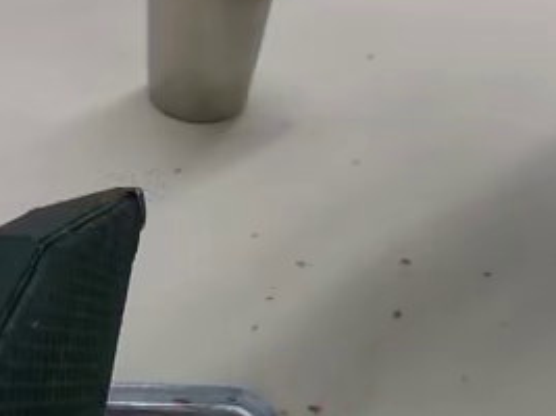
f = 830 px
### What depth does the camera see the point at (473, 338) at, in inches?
11.8 in.

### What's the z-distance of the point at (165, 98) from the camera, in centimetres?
38.2 cm.

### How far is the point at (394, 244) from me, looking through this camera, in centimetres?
33.6 cm.

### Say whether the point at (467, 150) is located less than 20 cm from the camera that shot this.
No.

